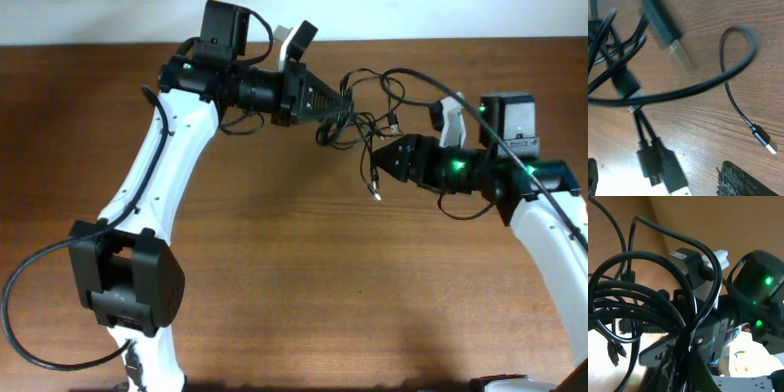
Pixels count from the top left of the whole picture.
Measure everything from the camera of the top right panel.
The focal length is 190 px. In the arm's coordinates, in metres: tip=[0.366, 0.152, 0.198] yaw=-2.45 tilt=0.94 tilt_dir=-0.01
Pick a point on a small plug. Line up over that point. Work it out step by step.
Small plug: at (764, 138)
Spot straight below the gripper: (778, 142)
Gap right in the picture ≈ -0.017 m
Gap up in the picture ≈ 0.003 m
Picture right, in the arm's axes = (cos(yaw), sin(yaw)) = (cos(-2.45), sin(-2.45)) = (-0.770, -0.638)
Picture up, in the arm's axes = (-sin(yaw), cos(yaw)) = (0.638, -0.770)
Move = gap right × picture right + gap up × picture up = -0.017 × (-0.770, -0.638) + 0.003 × (0.638, -0.770) = (0.015, 0.009) m
New position = tip + move = (0.366, 0.152) + (0.015, 0.009) = (0.381, 0.161) m
Length of the move = √(0.015² + 0.009²) = 0.017 m
Lined up before the move (within 0.02 m)? 0.017 < 0.02, so yes
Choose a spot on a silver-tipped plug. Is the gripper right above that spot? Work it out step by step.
Silver-tipped plug: at (676, 52)
Spot straight below the gripper: (778, 142)
Gap right in the picture ≈ -0.172 m
Gap up in the picture ≈ 0.166 m
Picture right, in the arm's axes = (cos(yaw), sin(yaw)) = (cos(-2.45), sin(-2.45)) = (-0.770, -0.638)
Picture up, in the arm's axes = (-sin(yaw), cos(yaw)) = (0.638, -0.770)
Move = gap right × picture right + gap up × picture up = -0.172 × (-0.770, -0.638) + 0.166 × (0.638, -0.770) = (0.238, -0.018) m
New position = tip + move = (0.366, 0.152) + (0.238, -0.018) = (0.604, 0.134) m
Length of the move = √(0.238² + (-0.018)²) = 0.239 m
Lined up (within 0.02 m)? 0.239 ≥ 0.02, so no
